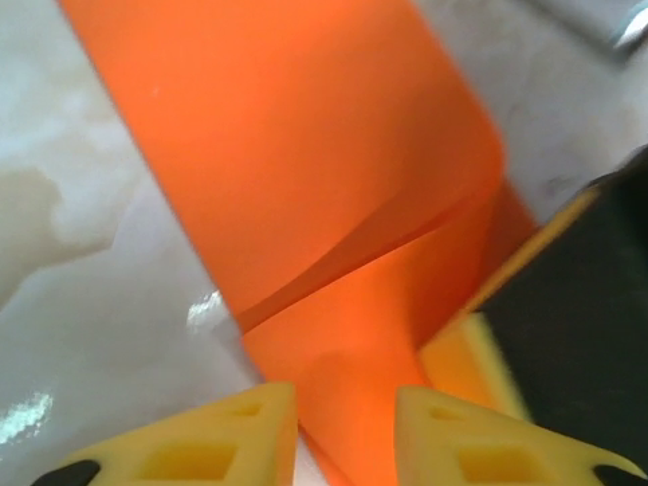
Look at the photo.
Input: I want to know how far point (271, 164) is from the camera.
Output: Around 13.7 cm.
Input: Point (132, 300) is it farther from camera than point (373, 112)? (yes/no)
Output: No.
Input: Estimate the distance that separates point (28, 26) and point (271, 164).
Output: Around 6.4 cm.
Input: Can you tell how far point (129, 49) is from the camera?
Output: Around 12.9 cm.
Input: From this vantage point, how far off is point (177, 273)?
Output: Around 12.5 cm.
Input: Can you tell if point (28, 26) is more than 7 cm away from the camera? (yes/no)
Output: Yes.
